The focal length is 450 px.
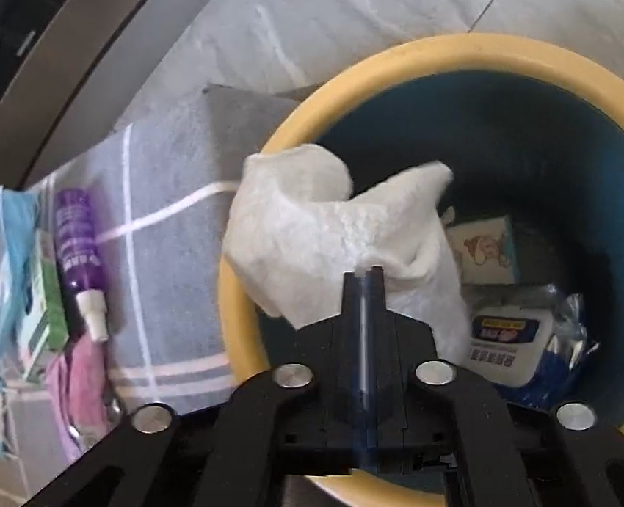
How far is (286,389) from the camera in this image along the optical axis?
0.082m

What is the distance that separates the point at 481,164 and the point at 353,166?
0.111 m

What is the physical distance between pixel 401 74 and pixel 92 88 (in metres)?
0.593

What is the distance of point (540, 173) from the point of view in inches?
11.38

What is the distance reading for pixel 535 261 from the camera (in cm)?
38.9

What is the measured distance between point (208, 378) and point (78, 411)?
0.367 feet

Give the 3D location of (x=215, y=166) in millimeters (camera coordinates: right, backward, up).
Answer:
(-68, -304, 59)

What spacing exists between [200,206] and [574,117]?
24.2cm

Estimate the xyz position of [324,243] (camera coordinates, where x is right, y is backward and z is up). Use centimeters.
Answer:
(0.4, -14.1, 0.3)

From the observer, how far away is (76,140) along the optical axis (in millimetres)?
671

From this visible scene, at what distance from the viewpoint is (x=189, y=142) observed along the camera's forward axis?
31.6 centimetres

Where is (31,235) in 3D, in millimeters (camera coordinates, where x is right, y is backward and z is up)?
(-253, -351, 5)

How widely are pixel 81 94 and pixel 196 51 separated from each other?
20.3 centimetres

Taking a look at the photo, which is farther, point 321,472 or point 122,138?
point 122,138

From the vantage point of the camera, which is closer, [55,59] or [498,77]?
[498,77]

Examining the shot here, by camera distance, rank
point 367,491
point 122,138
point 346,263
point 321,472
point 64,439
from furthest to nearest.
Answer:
point 122,138
point 64,439
point 367,491
point 346,263
point 321,472

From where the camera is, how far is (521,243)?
396 mm

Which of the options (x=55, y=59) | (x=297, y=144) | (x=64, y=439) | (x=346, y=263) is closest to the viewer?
(x=346, y=263)

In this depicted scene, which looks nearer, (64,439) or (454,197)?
(64,439)

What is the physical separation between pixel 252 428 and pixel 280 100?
343 mm

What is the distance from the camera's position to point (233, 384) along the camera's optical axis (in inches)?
10.70

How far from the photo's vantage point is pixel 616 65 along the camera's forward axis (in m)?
0.393

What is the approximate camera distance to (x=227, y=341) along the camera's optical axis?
0.240 m
